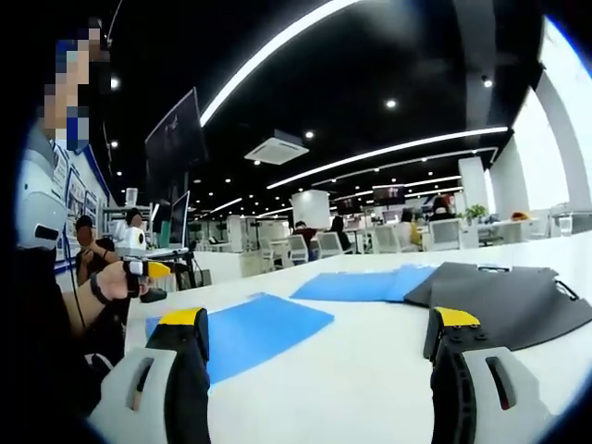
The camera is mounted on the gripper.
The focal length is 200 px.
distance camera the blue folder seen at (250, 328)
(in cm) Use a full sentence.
Relative to the camera, the blue folder seen at (250, 328) sits at a depth of 31 centimetres.
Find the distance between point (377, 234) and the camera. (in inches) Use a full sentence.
Point (377, 234) has a depth from the camera of 122 inches.
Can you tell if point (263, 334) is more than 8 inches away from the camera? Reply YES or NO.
YES
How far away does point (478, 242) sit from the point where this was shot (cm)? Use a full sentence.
The distance between the lens and point (478, 242) is 240 centimetres.
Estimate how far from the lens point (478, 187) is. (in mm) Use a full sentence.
Point (478, 187) is at a depth of 4427 millimetres.
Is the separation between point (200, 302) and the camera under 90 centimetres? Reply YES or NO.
YES
